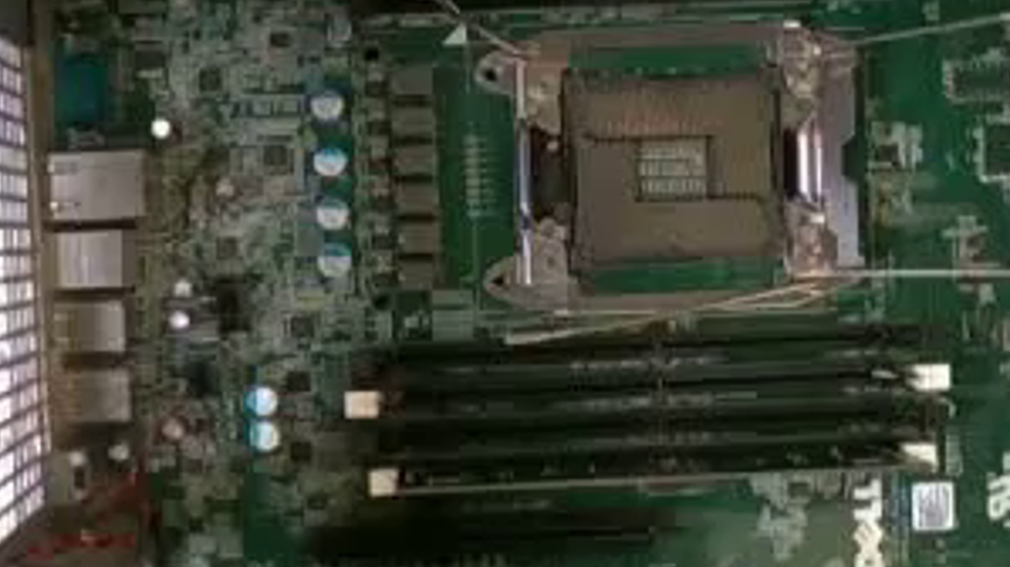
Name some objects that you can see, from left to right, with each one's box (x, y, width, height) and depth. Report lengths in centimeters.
- blue plastic part: [54, 51, 57, 84]; 35.1 cm
- black RAM slot: [307, 503, 352, 61]; 35.7 cm
- black RAM slot: [375, 385, 554, 67]; 35.2 cm
- black RAM slot: [392, 432, 537, 64]; 35.3 cm
- metal CPU socket: [564, 71, 220, 202]; 35.7 cm

